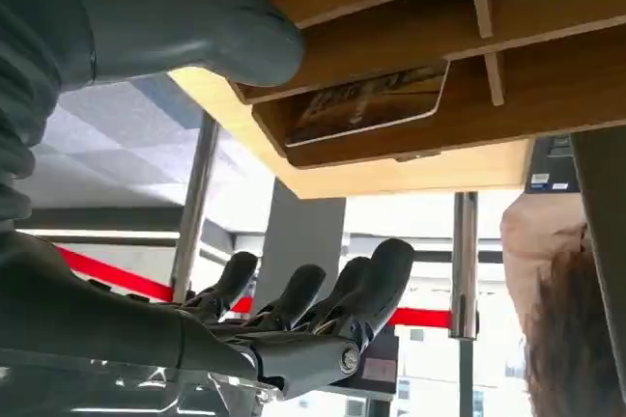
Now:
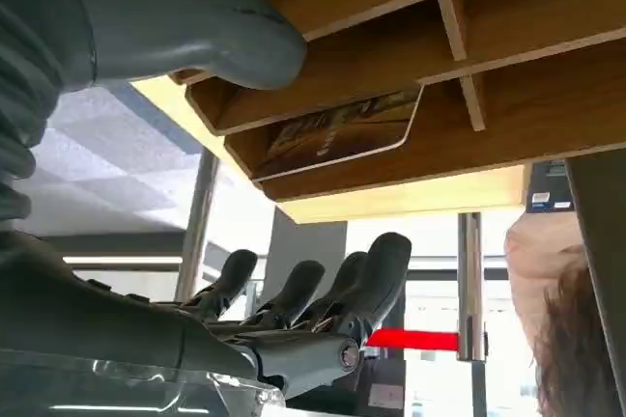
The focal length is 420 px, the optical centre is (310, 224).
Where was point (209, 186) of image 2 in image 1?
[207, 161]
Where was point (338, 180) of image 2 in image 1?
[361, 150]
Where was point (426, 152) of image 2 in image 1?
[451, 123]
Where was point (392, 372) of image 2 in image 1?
[386, 346]
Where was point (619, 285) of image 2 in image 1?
[618, 252]
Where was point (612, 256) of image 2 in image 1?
[613, 226]
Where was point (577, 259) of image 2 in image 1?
[570, 241]
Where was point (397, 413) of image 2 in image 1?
[388, 386]
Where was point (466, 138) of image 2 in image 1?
[486, 112]
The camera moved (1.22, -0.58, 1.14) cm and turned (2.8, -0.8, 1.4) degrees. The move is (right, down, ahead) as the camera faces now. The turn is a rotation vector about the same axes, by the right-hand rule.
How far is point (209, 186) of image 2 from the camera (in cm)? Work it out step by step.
Match in image 1: (207, 161)
Lens distortion: small
With the camera's turn undone = (207, 161) rotated by (-2.8, 0.8, -1.4) degrees = (213, 184)
Disparity in x = 213 - 209 = 4 px, too small to triangulate
Depth ~ 147.0 cm
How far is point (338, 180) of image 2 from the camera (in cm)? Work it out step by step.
Match in image 1: (361, 150)
Lens distortion: small
With the camera's turn undone = (361, 150) rotated by (-2.8, 0.8, -1.4) degrees = (365, 170)
Disparity in x = 365 - 338 = 27 px
Pixels from centre = 365 - 310 = 55 px
Depth = (focal length * move right - pixels from centre * move ahead) / disparity = (420 * 1.22 - 55 * 1.14) / 27 = (512.4 - 62.7) / 27 = 449.7 / 27 = 16.7 cm
